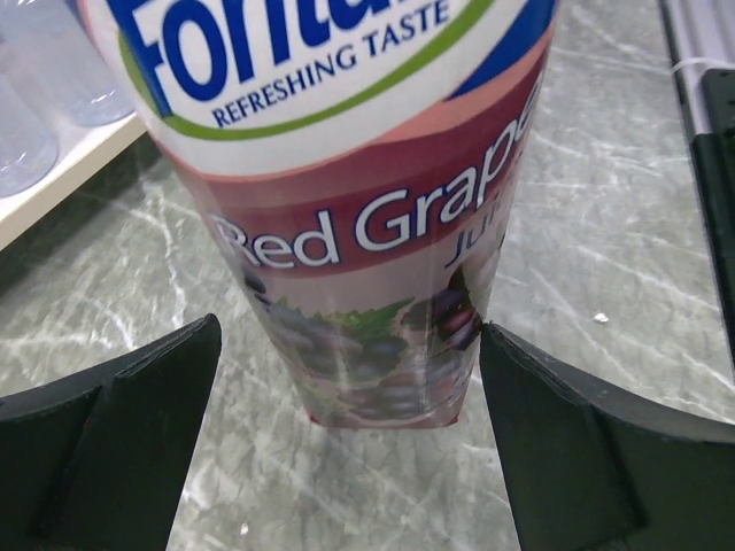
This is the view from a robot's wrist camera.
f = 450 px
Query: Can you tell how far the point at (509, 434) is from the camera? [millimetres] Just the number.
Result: 117
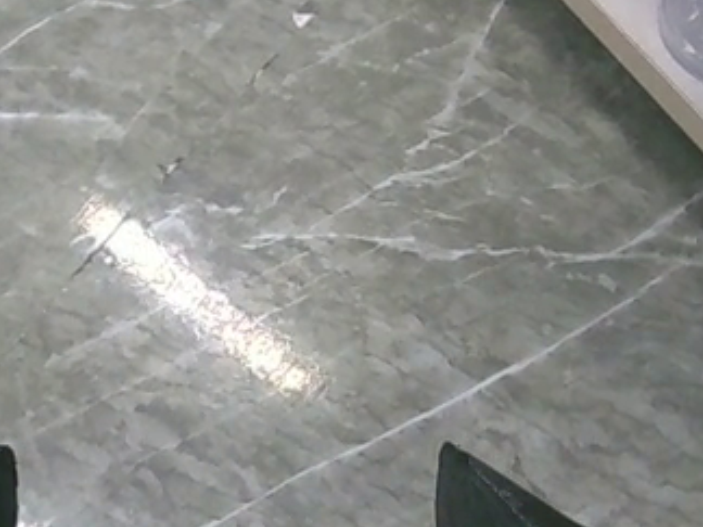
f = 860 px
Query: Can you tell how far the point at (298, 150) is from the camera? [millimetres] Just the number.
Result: 427
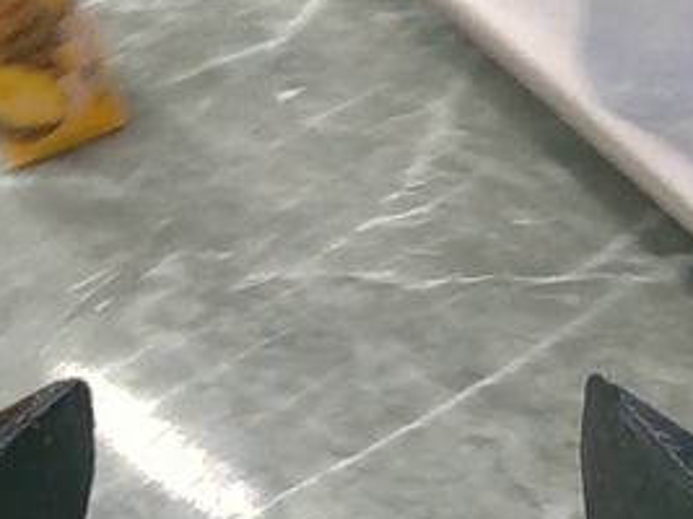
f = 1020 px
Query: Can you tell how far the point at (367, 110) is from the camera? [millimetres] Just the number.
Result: 567
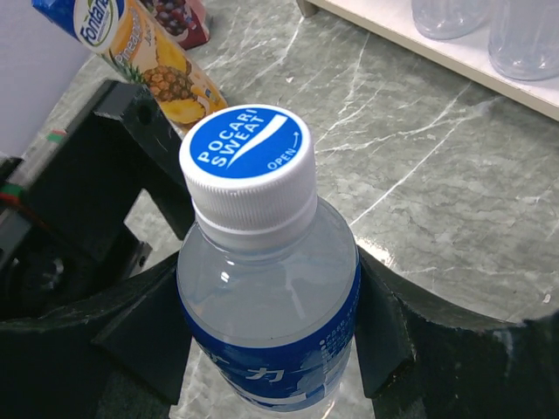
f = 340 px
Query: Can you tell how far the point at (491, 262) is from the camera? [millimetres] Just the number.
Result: 291
